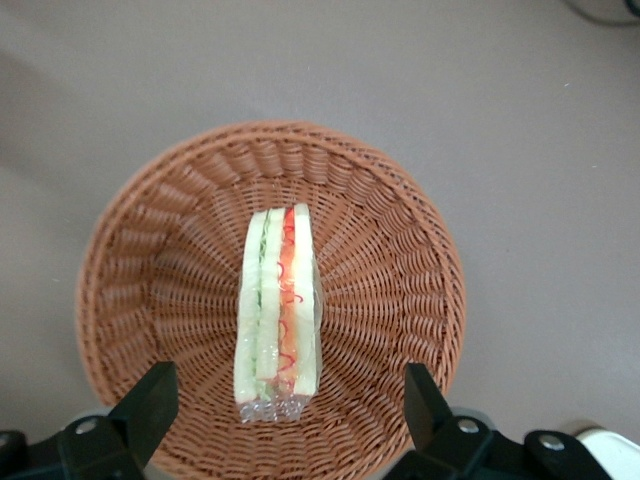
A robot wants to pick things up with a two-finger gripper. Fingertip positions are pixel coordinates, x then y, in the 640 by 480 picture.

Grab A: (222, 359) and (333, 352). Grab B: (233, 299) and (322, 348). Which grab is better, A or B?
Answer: A

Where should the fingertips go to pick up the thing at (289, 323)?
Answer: [[227, 330], [329, 318]]

